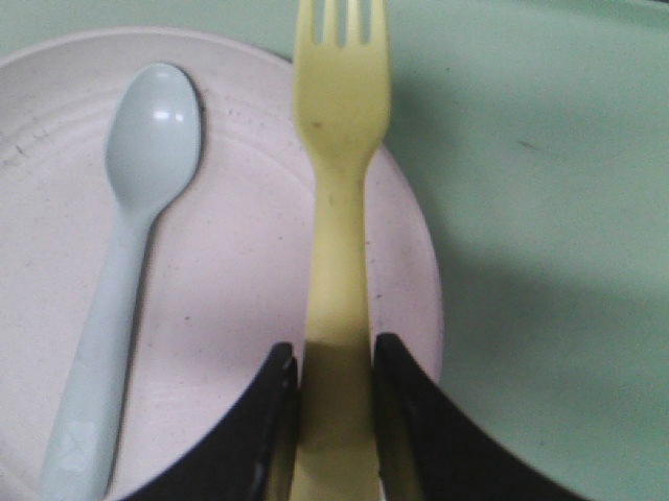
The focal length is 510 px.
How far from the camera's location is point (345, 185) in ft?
0.420

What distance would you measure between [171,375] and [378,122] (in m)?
0.121

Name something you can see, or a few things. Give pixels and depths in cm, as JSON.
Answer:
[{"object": "fork", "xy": [337, 209], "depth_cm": 12.6}]

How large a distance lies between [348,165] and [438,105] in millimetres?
94

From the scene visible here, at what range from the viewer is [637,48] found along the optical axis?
21.4 centimetres

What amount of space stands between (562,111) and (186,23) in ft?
0.508

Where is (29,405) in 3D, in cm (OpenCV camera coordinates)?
(-10.8, 6.0, 18.6)

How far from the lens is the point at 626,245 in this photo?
0.673 feet

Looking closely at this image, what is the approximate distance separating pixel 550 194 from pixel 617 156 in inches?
1.27

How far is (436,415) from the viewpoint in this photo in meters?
0.080

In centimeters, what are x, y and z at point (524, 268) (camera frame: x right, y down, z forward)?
(7.5, 1.2, 20.2)

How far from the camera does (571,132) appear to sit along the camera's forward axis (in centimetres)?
20.9

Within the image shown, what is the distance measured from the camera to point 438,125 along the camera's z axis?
0.678 feet

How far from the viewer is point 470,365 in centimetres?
19.8

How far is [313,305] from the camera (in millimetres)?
120
